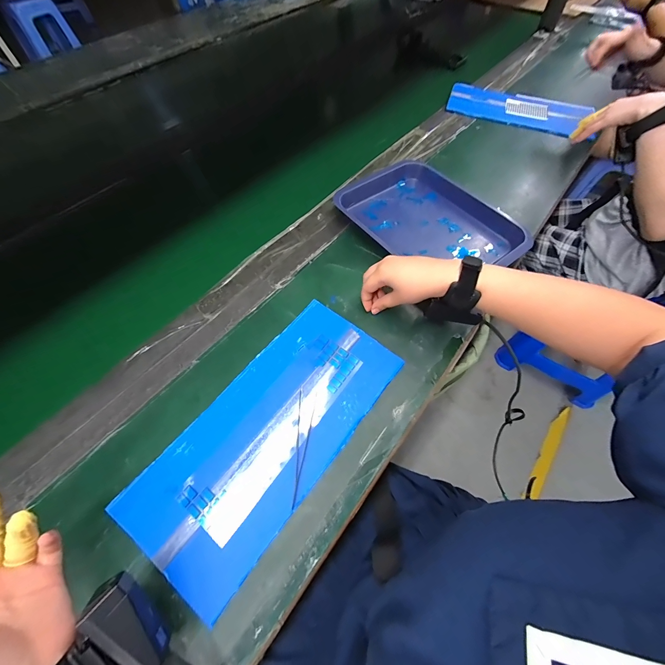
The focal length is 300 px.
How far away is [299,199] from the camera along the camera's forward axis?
850 millimetres

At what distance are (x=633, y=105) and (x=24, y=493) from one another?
1040 mm

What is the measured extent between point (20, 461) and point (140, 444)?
0.130 metres

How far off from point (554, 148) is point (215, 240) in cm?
84.8

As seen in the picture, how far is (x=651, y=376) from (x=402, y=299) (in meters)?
0.232

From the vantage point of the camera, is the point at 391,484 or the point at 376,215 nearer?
the point at 391,484

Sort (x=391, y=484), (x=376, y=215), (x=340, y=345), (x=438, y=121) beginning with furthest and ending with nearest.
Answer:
(x=438, y=121)
(x=376, y=215)
(x=391, y=484)
(x=340, y=345)

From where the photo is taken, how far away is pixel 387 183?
0.573 metres

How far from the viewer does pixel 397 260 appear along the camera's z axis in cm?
38.7

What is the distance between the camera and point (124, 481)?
33.5 cm

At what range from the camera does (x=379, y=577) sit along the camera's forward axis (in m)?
0.344

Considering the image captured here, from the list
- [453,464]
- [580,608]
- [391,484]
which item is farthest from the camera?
[453,464]

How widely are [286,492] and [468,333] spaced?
1.022ft

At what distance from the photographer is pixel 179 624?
10.82 inches

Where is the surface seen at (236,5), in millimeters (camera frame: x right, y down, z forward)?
(-382, -1297, 1200)

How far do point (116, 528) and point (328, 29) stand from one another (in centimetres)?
178.3

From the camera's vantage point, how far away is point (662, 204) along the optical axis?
1.736ft

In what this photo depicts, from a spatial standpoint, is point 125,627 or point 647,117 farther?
point 647,117

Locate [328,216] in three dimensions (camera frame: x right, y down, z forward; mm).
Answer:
(-8, -209, 545)

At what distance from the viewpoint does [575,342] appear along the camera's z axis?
0.310m

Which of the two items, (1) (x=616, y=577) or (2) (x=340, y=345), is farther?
(2) (x=340, y=345)

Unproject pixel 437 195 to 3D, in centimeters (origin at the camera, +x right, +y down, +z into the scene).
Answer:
(19.9, -25.9, 57.2)

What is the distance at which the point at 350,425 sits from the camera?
0.356 metres
